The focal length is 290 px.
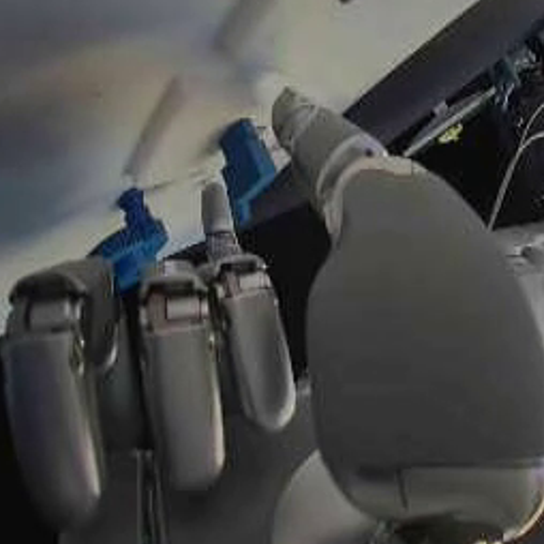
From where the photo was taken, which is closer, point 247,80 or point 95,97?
point 95,97

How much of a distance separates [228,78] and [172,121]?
0.024 meters

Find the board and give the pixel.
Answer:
(52,41)

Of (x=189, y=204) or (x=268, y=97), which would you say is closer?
(x=268, y=97)

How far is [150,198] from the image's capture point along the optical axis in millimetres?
161

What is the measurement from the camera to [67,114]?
0.227ft

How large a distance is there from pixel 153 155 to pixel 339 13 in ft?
0.281

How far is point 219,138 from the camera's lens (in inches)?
5.12

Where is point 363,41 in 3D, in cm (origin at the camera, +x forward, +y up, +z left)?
(11.8, 9.0, -4.4)

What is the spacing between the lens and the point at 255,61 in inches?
3.72

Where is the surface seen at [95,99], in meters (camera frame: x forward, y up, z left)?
(0.072, 0.040, 0.054)

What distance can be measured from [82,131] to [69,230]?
0.066 m

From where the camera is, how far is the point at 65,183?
9.6 centimetres

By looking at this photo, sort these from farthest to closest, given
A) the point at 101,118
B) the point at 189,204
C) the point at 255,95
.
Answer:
the point at 189,204
the point at 255,95
the point at 101,118

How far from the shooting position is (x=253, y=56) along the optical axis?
92 mm

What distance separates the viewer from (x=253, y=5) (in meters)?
0.071

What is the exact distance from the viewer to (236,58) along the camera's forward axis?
8.9cm

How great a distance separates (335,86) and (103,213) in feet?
0.470
